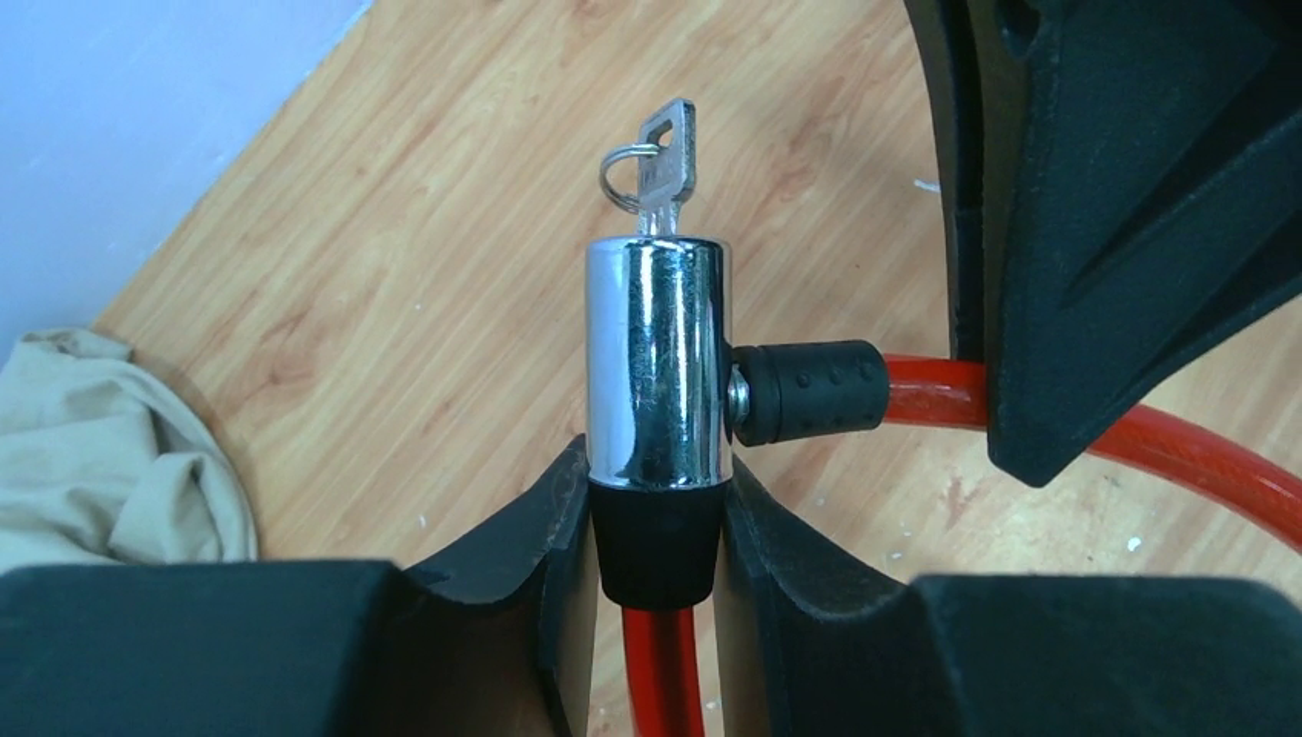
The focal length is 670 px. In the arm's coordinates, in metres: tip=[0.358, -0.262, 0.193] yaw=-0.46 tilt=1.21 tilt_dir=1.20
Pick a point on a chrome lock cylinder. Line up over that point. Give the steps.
Chrome lock cylinder: pixel (657, 353)
Where the gripper would land: (659, 457)
Offset right in the image: about 0.011 m
Offset up in the image: about 0.007 m
Image right, in the arm's axes = (cos(yaw), sin(yaw)) = (cos(-0.46), sin(-0.46)) = (0.896, -0.444)
Image up, in the arm's axes = (-sin(yaw), cos(yaw)) = (0.444, 0.896)
Move = offset right * image right + offset up * image up = 0.011 * (0.896, -0.444) + 0.007 * (0.444, 0.896) = (0.013, 0.001) m
Goal = tip + move = (0.358, -0.262) + (0.013, 0.001) = (0.371, -0.261) m
Length of the move = sqrt(0.013^2 + 0.001^2) = 0.013 m
Lined up before moving (within 0.02 m)? 0.013 < 0.02, so yes
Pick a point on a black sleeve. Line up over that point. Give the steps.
Black sleeve: pixel (806, 392)
Where the gripper would land: (659, 457)
Offset right in the image: about 0.034 m
Offset up in the image: about 0.003 m
Image right, in the arm's axes = (cos(yaw), sin(yaw)) = (cos(-0.46), sin(-0.46)) = (0.896, -0.444)
Image up, in the arm's axes = (-sin(yaw), cos(yaw)) = (0.444, 0.896)
Move = offset right * image right + offset up * image up = 0.034 * (0.896, -0.444) + 0.003 * (0.444, 0.896) = (0.032, -0.012) m
Goal = tip + move = (0.358, -0.262) + (0.032, -0.012) = (0.390, -0.274) m
Length of the move = sqrt(0.032^2 + (-0.012)^2) = 0.034 m
Lined up before moving (within 0.02 m)? 0.034 >= 0.02, so no
